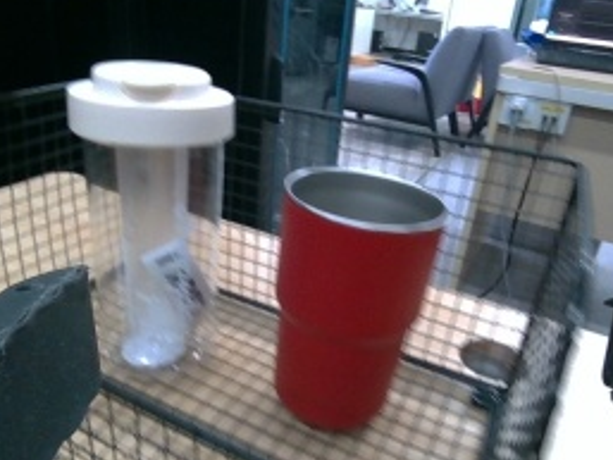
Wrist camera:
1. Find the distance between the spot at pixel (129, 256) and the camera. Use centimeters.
That's 28.2 cm.
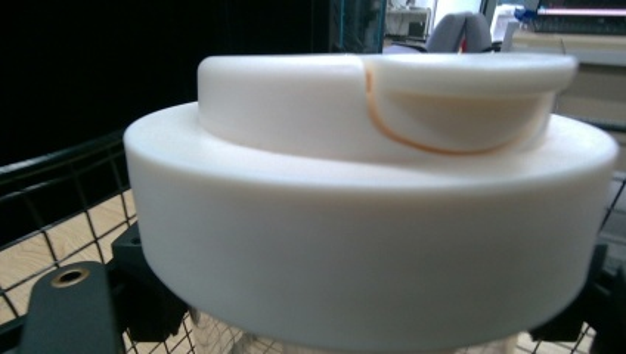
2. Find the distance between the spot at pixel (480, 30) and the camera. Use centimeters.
That's 274.3 cm.
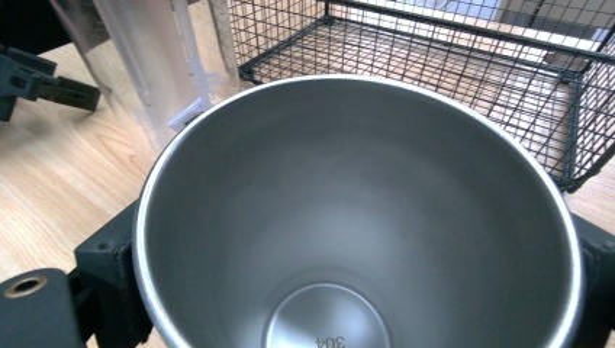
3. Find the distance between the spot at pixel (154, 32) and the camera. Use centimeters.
That's 13.1 cm.
